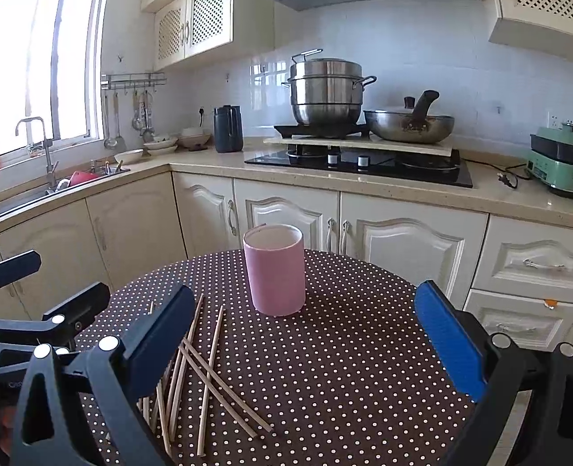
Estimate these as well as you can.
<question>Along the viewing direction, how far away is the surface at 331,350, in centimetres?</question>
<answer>29.1 cm</answer>
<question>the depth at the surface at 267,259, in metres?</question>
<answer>0.327 m</answer>
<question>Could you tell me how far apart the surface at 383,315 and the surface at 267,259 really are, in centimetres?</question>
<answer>16.8 cm</answer>
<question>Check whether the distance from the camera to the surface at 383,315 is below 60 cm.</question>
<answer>yes</answer>
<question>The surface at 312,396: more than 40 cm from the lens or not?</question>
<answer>no</answer>
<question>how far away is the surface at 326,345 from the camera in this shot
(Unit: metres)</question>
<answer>0.301 m</answer>
